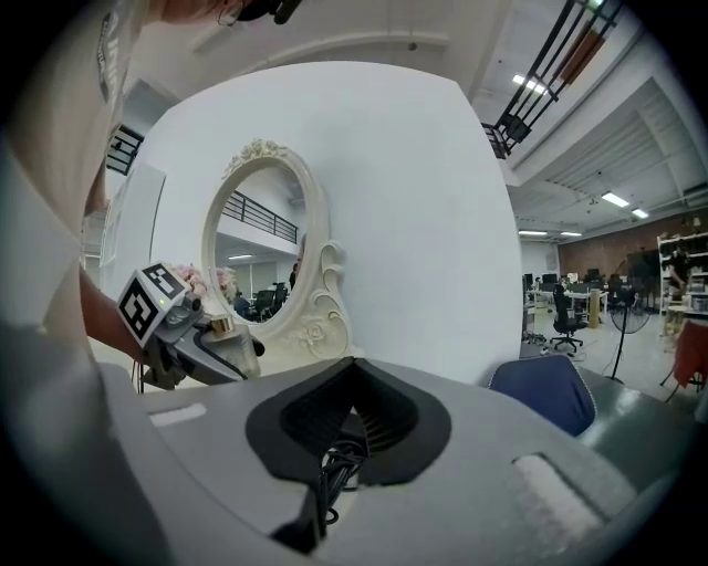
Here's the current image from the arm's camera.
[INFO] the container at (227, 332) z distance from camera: 0.17 metres
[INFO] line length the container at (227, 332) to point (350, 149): 0.57 metres
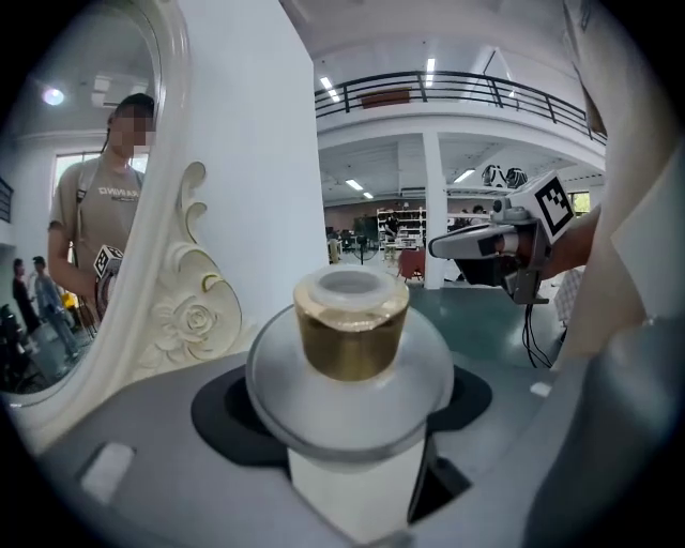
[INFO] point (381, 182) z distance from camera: 4.13 metres
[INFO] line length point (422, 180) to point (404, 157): 1.21 metres
